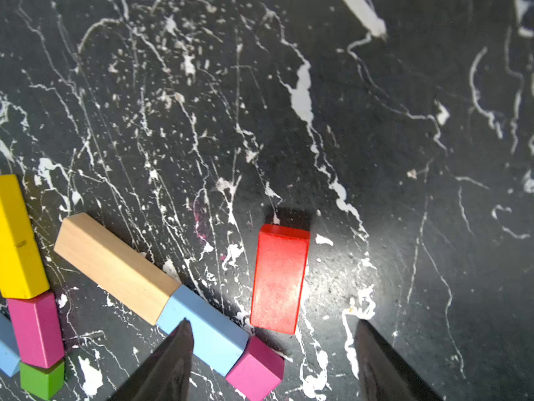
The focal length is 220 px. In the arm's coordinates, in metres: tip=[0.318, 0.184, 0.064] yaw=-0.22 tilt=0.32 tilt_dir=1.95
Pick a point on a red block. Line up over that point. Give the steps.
Red block: at (283, 243)
Going straight down, the gripper lands at: (288, 285)
Gap right in the picture ≈ -0.003 m
Gap up in the picture ≈ 0.023 m
Picture right, in the arm's axes = (cos(yaw), sin(yaw)) = (cos(-0.22), sin(-0.22)) = (0.976, -0.218)
Picture up, in the arm's axes = (-sin(yaw), cos(yaw)) = (0.218, 0.976)
Move = gap right × picture right + gap up × picture up = -0.003 × (0.976, -0.218) + 0.023 × (0.218, 0.976) = (0.002, 0.023) m
Goal = tip + move = (0.318, 0.184) + (0.002, 0.023) = (0.320, 0.207) m
Length of the move = √(0.002² + 0.023²) = 0.023 m
Lined up before the move (within 0.02 m)? 0.023 ≥ 0.02, so no
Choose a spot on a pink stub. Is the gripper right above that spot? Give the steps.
Pink stub: at (34, 313)
Going straight down, the gripper lands at: (288, 285)
Gap right in the picture ≈ -0.203 m
Gap up in the picture ≈ -0.050 m
Picture right, in the arm's axes = (cos(yaw), sin(yaw)) = (cos(-0.22), sin(-0.22)) = (0.976, -0.218)
Picture up, in the arm's axes = (-sin(yaw), cos(yaw)) = (0.218, 0.976)
Move = gap right × picture right + gap up × picture up = -0.203 × (0.976, -0.218) + (-0.050) × (0.218, 0.976) = (-0.209, -0.005) m
Goal = tip + move = (0.318, 0.184) + (-0.209, -0.005) = (0.109, 0.179) m
Length of the move = √((-0.209)² + (-0.005)²) = 0.209 m
Lined up (within 0.02 m)? 0.209 ≥ 0.02, so no
